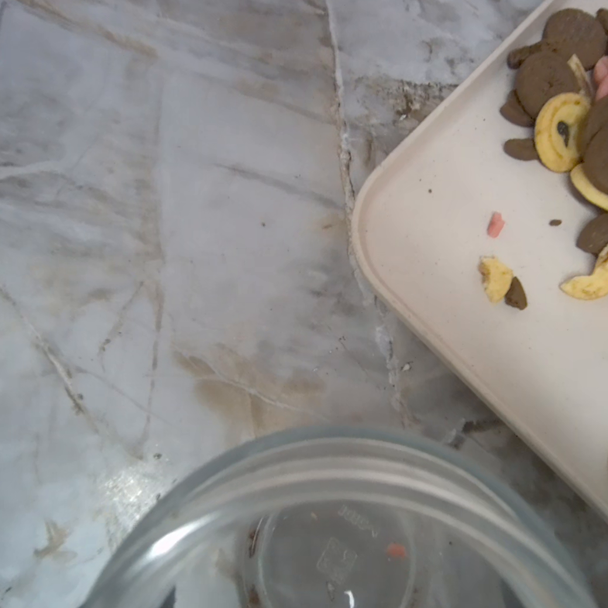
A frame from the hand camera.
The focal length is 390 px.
Relative to the gripper, the tray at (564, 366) is on the right.
The tray lies ahead of the gripper tips, along the gripper axis, by 3.1 inches.
In the tool frame, the tray's up/down displacement from the approach line is 0.3 inches up.
